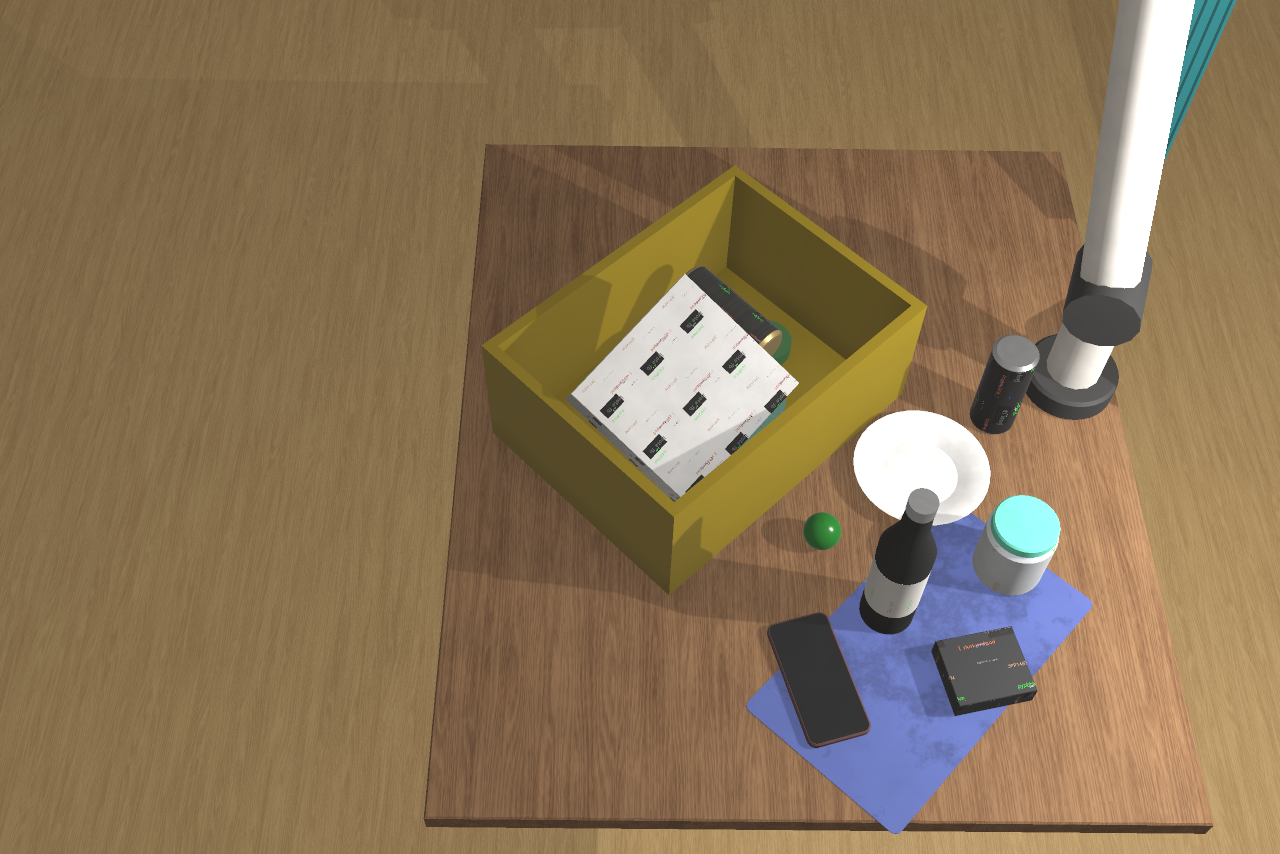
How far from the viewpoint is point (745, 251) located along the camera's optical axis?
1.779 m

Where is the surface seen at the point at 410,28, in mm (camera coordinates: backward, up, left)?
(-3497, 985, 568)

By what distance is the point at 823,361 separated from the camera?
1.751 metres

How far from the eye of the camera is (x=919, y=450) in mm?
1676

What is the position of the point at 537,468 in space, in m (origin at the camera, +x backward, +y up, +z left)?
(-1.646, -0.048, 0.119)

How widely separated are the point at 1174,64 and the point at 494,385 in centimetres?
77.2

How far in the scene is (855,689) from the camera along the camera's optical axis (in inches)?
59.02

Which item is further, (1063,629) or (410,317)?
(410,317)

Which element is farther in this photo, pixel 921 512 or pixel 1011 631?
pixel 1011 631

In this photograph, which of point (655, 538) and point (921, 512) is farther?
point (655, 538)

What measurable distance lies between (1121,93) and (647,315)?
0.519 meters

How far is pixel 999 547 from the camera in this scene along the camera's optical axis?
1.514 m

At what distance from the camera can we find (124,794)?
94.39 inches

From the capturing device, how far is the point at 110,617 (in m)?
2.583

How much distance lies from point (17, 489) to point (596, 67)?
1634 mm

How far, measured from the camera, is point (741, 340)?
1521 mm

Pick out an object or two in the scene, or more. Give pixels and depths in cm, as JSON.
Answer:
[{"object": "jar", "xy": [1016, 545], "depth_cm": 149.7}, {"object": "phone", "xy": [818, 680], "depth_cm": 150.4}]

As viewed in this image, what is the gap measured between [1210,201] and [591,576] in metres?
2.217
